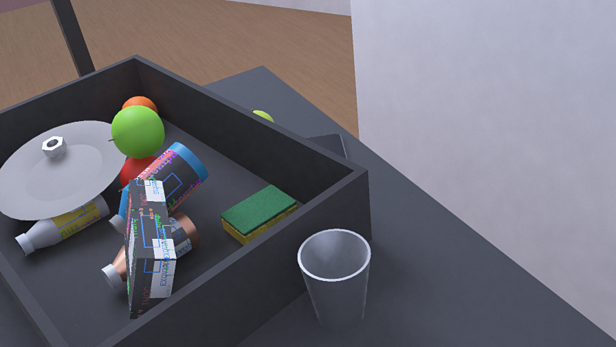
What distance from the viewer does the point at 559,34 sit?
84.0 centimetres

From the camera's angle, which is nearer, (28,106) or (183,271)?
(183,271)

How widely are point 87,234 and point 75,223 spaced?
2.7 cm

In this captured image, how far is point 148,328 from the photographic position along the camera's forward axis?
22.11 inches

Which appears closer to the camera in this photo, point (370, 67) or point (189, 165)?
point (189, 165)

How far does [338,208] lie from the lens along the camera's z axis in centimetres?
70.6

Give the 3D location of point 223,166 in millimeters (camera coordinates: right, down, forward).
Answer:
(-143, -12, 966)

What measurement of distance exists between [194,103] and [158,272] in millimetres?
446

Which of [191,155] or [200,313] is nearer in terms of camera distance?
[200,313]

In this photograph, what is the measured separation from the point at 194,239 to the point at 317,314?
21.5cm

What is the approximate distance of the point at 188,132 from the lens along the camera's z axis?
41.84 inches

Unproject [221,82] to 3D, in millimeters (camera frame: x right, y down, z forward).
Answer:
(-186, -197, 1229)

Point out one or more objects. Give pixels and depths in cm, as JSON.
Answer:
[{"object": "bottle", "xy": [62, 225], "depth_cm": 83.3}, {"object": "plate", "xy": [61, 175], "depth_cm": 90.5}, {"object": "sponge", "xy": [258, 213], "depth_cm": 81.1}, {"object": "nut", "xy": [54, 146], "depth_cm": 92.5}]

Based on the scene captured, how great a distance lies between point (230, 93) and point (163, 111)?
14.9cm

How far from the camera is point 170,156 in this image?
780 millimetres

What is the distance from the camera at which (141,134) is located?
82.6cm

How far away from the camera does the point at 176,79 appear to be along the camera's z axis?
988 mm

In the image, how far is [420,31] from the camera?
3.712 ft
